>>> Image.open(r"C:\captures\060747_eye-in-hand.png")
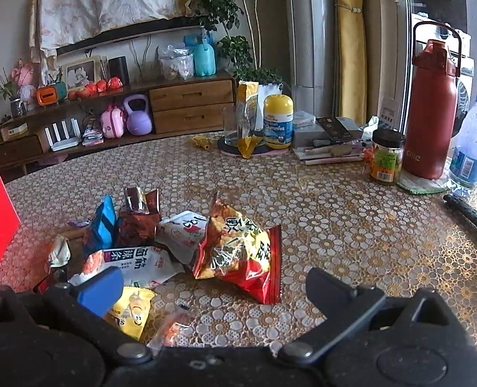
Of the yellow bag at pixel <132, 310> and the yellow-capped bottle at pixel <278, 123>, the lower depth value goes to the yellow bag.
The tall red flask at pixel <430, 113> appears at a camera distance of 16.1 inches.
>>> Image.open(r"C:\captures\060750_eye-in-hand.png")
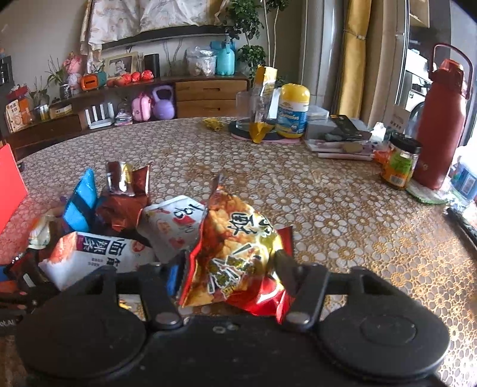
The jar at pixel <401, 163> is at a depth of 11.0 inches.
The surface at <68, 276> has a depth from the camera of 5.6 inches.
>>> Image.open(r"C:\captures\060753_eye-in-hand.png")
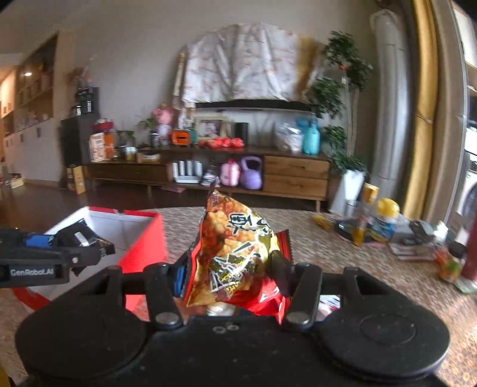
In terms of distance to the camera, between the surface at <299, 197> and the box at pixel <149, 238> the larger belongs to the surface at <299, 197>.
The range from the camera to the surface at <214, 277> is 4.6 inches.
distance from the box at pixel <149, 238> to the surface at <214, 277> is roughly 11.2 inches
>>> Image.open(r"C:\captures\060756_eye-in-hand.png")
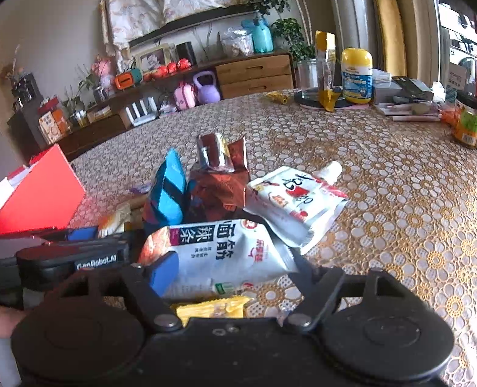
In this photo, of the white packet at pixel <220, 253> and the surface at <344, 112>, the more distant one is the surface at <344, 112>.
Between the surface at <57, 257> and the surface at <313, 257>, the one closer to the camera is the surface at <57, 257>.
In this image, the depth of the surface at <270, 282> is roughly 6.2 inches.
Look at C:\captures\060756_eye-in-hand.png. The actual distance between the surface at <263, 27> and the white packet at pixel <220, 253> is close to 60.7 inches.
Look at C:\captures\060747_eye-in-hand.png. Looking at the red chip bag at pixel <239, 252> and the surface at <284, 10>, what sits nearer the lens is the red chip bag at pixel <239, 252>.
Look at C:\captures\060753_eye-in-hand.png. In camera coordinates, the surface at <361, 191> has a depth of 64.0 inches.
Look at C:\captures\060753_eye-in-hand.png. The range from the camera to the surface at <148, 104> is 79.1 inches.
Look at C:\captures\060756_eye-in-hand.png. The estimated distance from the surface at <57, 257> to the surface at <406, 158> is 14.3 inches.
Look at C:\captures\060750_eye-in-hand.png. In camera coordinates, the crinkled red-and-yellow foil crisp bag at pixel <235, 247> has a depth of 4.7 inches.
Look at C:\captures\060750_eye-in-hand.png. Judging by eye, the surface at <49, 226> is 7.3 inches from the camera.
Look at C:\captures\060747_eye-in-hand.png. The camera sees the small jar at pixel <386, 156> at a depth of 16.7 inches.
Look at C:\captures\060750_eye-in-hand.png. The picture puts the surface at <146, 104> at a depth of 55.8 inches.
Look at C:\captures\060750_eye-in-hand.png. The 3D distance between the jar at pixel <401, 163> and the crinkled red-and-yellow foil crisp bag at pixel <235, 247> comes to 12.7 inches.
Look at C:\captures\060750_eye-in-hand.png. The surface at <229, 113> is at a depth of 58.3 inches.
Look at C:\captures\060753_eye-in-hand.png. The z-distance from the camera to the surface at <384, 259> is 16.8 inches.
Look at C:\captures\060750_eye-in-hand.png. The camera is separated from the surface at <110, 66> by 55.4 inches.
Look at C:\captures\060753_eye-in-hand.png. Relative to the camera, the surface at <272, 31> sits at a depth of 54.8 inches.
